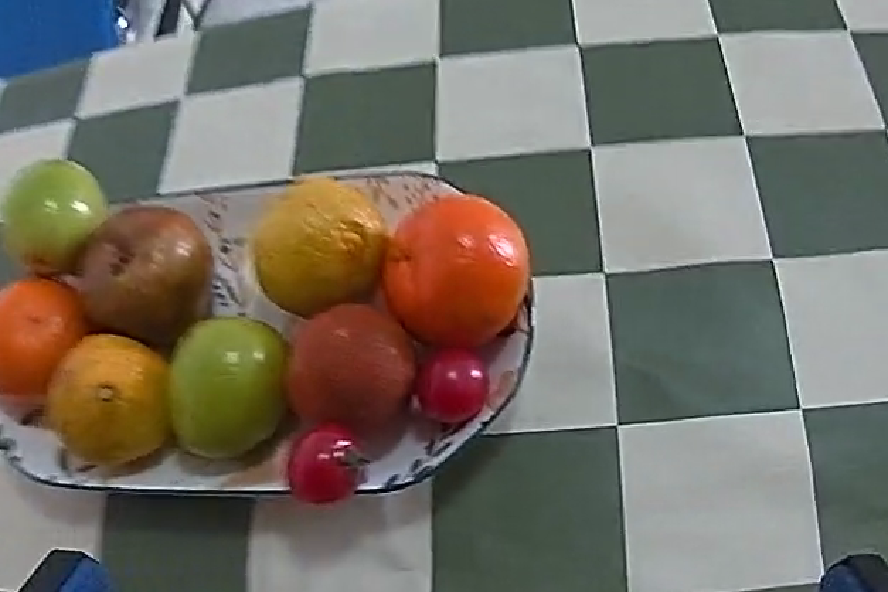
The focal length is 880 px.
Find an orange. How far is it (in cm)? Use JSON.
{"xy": [455, 281], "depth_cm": 34.6}
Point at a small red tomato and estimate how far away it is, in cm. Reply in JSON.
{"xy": [455, 383], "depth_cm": 34.7}
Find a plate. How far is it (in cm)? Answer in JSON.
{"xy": [400, 460], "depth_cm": 35.3}
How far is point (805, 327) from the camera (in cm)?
37.3
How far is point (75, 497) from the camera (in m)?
0.390
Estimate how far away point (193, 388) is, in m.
0.349
